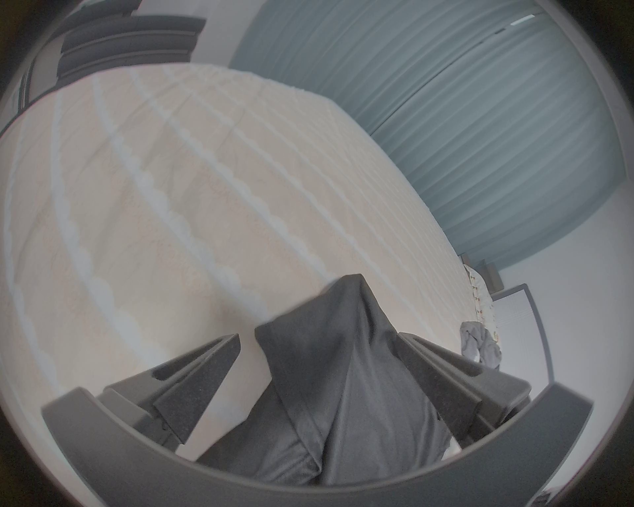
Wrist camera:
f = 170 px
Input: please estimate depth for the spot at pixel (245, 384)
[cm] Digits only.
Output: 9.4
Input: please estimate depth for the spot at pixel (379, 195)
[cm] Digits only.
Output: 40.6
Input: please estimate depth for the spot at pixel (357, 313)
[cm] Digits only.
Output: 17.5
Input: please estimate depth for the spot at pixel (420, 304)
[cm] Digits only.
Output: 29.4
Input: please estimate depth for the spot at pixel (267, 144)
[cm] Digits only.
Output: 22.1
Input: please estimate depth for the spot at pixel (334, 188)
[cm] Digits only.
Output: 27.3
